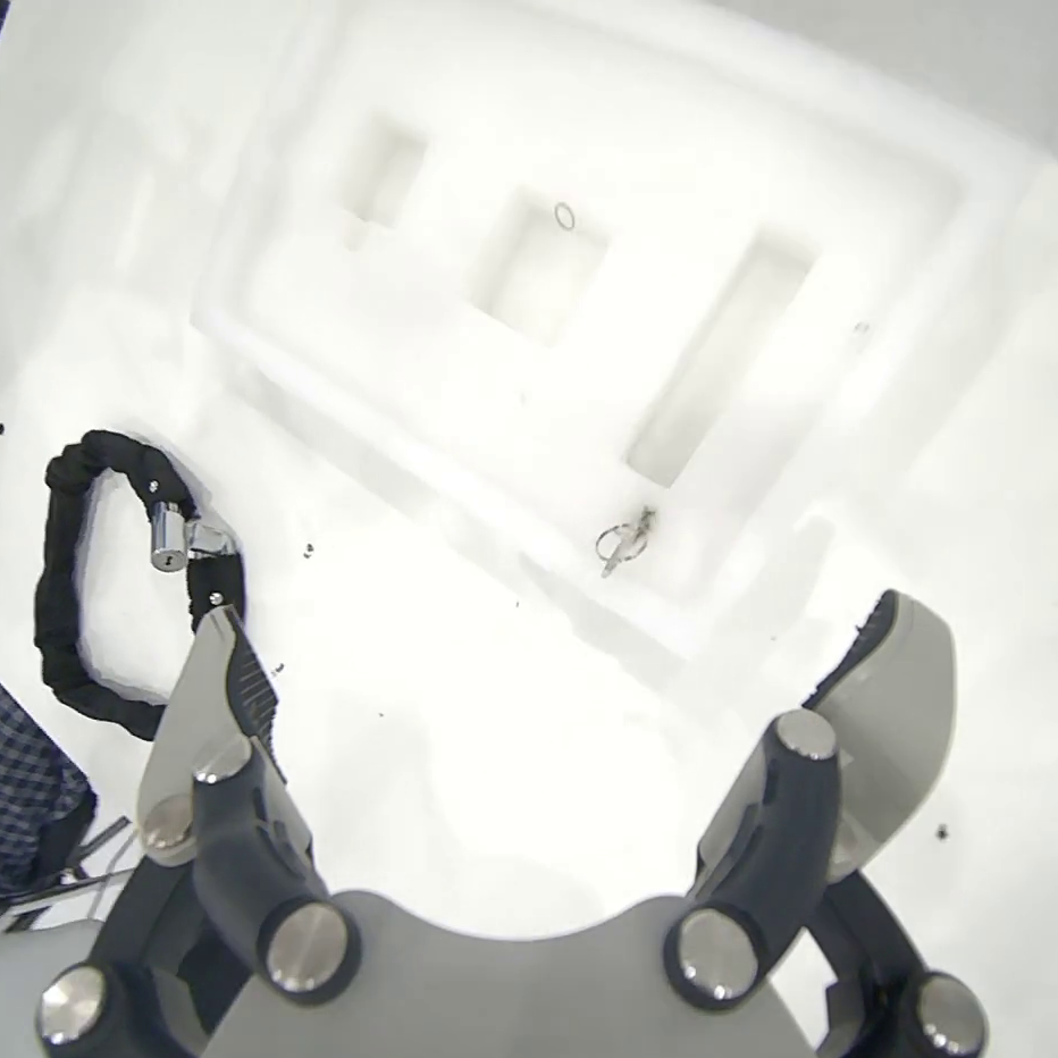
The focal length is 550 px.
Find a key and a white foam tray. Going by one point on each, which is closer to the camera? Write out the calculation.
Key: pixel (624, 540), depth ≈ 22.7 cm
White foam tray: pixel (688, 170), depth ≈ 20.2 cm
Depths: 20.2 < 22.7
Closer to the camera: white foam tray
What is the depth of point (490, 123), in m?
0.225
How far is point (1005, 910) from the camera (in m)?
0.219
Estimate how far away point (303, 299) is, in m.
0.258
